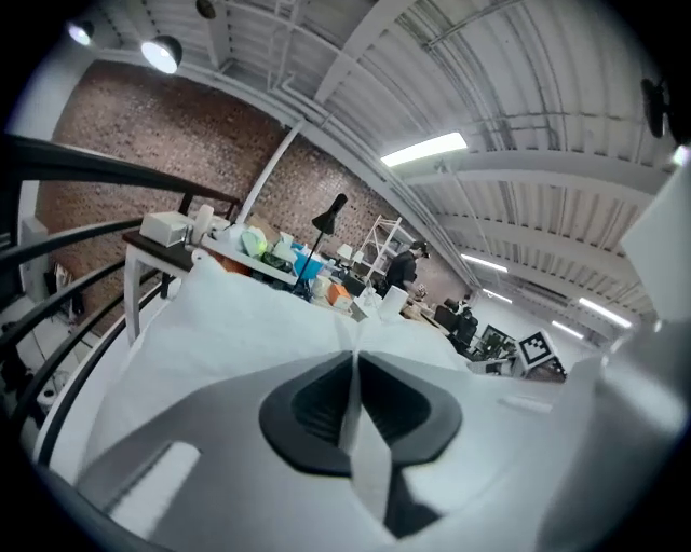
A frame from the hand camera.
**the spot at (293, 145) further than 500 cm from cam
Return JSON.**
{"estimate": false}

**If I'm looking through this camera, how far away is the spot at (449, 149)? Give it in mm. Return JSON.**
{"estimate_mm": 1189}

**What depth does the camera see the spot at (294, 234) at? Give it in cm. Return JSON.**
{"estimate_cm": 262.1}

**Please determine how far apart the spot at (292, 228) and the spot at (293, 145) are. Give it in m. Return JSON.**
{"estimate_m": 1.365}

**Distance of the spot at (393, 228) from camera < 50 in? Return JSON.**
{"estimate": false}

